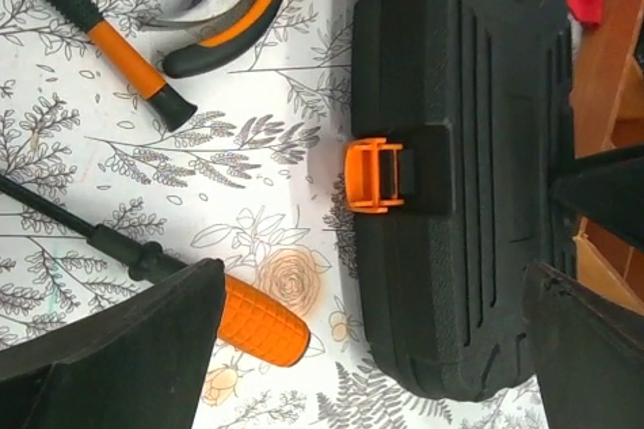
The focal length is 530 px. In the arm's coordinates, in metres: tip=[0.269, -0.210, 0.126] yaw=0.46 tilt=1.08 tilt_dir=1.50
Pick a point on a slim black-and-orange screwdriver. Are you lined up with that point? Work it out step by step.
Slim black-and-orange screwdriver: at (88, 14)
Spot straight below the gripper: (192, 244)
Error right in the image: about -0.045 m
Error up in the image: about 0.089 m
Image right, in the arm's axes = (cos(yaw), sin(yaw)) = (cos(0.46), sin(0.46)) = (0.896, 0.444)
Image up, in the arm's axes = (-sin(yaw), cos(yaw)) = (-0.444, 0.896)
Move = error right * image right + error up * image up = -0.045 * (0.896, 0.444) + 0.089 * (-0.444, 0.896) = (-0.080, 0.060) m
New position = tip + move = (0.269, -0.210) + (-0.080, 0.060) = (0.189, -0.150) m
Distance to move = sqrt((-0.080)^2 + 0.060^2) = 0.100 m
Lined up (within 0.02 m)? 0.100 >= 0.02, so no
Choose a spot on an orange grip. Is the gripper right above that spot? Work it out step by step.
Orange grip: at (251, 326)
Spot straight below the gripper: (192, 244)
Error right in the image: about 0.015 m
Error up in the image: about -0.034 m
Image right, in the arm's axes = (cos(yaw), sin(yaw)) = (cos(0.46), sin(0.46)) = (0.896, 0.444)
Image up, in the arm's axes = (-sin(yaw), cos(yaw)) = (-0.444, 0.896)
Move = error right * image right + error up * image up = 0.015 * (0.896, 0.444) + (-0.034) * (-0.444, 0.896) = (0.029, -0.024) m
New position = tip + move = (0.269, -0.210) + (0.029, -0.024) = (0.298, -0.234) m
Distance to move = sqrt(0.029^2 + (-0.024)^2) = 0.038 m
Lined up (within 0.02 m)? 0.038 >= 0.02, so no
